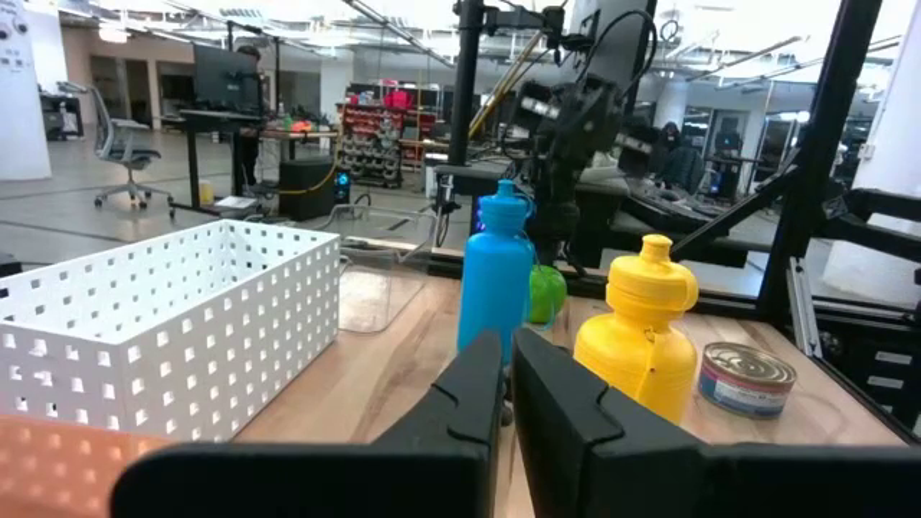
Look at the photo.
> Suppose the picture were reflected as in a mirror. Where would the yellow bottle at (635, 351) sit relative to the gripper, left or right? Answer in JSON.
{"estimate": "left"}
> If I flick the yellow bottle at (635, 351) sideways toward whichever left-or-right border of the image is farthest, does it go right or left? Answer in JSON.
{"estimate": "left"}
